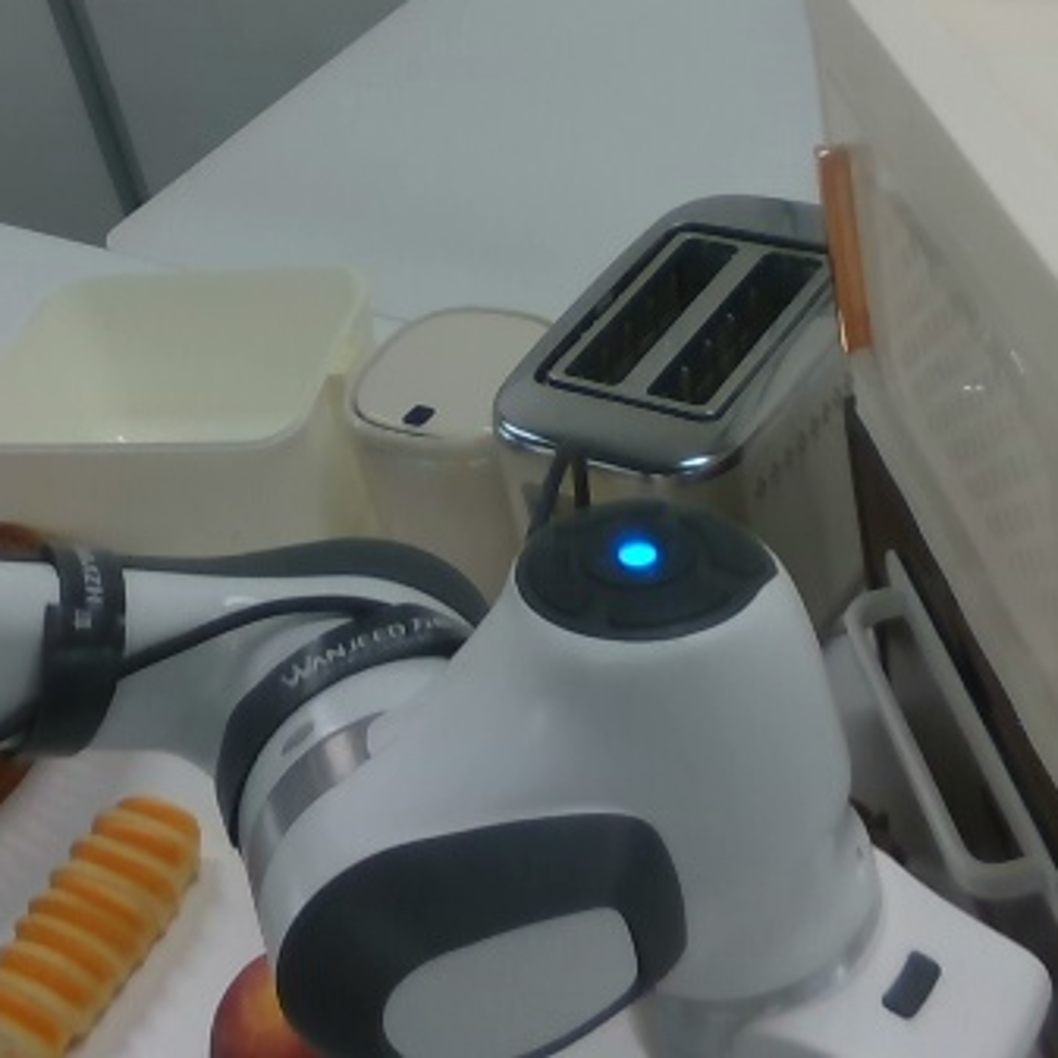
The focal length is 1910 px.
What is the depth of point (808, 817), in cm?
52.5
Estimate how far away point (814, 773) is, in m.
0.523
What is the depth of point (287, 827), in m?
0.529
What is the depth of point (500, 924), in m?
0.494
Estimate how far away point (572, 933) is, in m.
0.500
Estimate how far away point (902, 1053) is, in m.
0.539
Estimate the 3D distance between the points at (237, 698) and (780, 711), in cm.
17.2
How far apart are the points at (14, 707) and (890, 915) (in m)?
0.269
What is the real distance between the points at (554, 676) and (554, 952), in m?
0.072
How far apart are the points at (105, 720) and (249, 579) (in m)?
0.062
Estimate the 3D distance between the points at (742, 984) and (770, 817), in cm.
6.3
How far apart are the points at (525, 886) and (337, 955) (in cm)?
5.3
